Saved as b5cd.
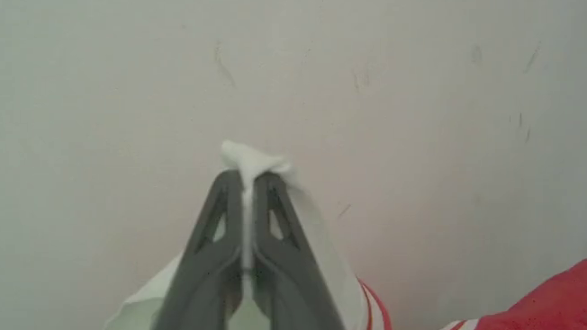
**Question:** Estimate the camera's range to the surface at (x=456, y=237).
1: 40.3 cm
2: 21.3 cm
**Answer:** 1

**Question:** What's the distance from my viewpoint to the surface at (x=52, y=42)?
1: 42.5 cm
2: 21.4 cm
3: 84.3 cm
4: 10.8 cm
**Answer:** 2

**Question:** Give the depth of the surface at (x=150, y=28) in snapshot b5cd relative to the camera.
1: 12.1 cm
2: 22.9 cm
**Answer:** 2

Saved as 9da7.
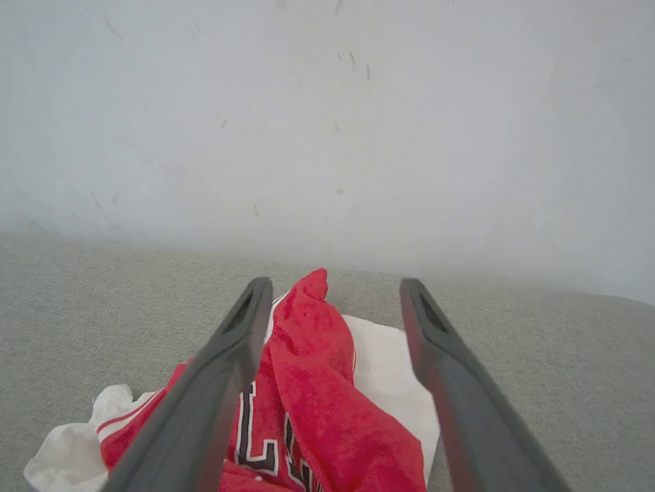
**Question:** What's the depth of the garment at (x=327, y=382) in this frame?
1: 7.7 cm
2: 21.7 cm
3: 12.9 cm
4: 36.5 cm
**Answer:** 2

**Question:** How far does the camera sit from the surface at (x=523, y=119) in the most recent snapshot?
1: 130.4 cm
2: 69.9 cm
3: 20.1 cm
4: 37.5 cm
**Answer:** 4

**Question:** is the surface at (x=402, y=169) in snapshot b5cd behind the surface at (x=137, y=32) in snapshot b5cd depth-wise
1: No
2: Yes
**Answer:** 2

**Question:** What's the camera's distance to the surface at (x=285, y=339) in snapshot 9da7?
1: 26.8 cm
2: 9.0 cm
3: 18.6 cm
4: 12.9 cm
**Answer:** 1

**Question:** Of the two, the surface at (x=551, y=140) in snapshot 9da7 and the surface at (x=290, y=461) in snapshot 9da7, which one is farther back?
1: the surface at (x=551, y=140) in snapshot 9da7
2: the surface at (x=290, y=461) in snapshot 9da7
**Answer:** 1

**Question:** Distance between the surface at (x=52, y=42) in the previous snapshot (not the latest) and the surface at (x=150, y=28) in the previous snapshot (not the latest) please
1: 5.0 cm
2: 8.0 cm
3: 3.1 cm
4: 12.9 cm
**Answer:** 1

